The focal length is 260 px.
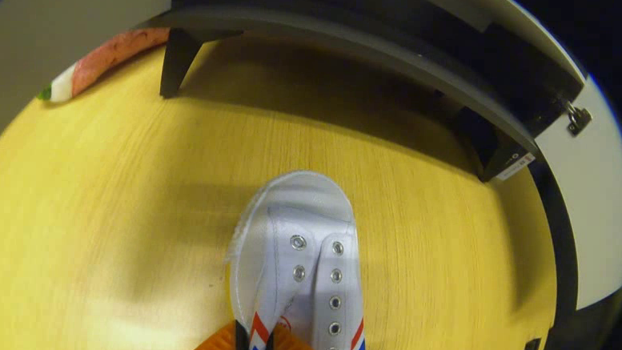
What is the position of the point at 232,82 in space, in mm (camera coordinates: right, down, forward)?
(-88, -133, 290)

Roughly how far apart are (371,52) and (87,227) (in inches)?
11.22

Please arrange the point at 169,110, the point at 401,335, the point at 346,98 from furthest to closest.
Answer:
the point at 346,98 → the point at 169,110 → the point at 401,335

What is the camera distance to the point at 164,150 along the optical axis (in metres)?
0.209

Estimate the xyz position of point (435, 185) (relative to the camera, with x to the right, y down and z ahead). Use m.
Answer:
(0.153, 0.007, 0.290)

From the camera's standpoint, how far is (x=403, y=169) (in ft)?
0.932

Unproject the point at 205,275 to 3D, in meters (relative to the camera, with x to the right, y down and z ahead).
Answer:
(-0.074, 0.080, 0.157)

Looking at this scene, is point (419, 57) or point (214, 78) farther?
point (214, 78)

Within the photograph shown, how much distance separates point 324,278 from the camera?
14.8 centimetres

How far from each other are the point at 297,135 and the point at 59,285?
0.273m

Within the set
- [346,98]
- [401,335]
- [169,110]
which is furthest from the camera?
[346,98]

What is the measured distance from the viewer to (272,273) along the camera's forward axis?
0.443 feet

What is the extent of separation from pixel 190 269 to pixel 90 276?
0.084m

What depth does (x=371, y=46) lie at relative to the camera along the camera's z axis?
185 millimetres

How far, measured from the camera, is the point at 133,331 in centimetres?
11.3

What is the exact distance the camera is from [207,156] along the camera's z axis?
0.217 m

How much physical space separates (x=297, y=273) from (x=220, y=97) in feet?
0.758

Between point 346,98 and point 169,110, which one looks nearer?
point 169,110

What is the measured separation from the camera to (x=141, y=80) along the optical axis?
263 mm

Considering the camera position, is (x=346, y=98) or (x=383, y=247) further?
(x=346, y=98)

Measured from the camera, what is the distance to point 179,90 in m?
0.263

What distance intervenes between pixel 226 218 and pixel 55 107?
31.4cm

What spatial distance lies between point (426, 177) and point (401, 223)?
94 millimetres
